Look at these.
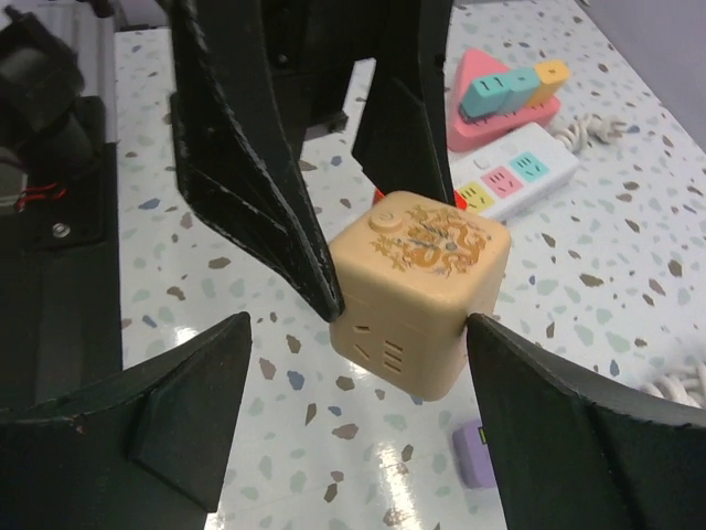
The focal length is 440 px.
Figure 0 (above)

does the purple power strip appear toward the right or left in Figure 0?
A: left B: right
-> B
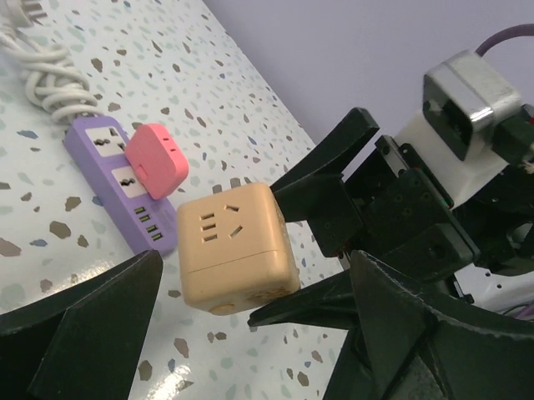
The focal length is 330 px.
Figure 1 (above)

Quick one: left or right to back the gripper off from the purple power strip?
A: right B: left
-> A
